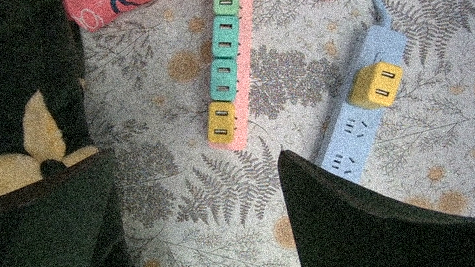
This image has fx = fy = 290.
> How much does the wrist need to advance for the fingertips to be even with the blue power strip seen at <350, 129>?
110 millimeters.
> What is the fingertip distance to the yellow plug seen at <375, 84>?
210 millimeters.
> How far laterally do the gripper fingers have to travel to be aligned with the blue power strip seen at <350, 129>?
Right: 165 millimeters.
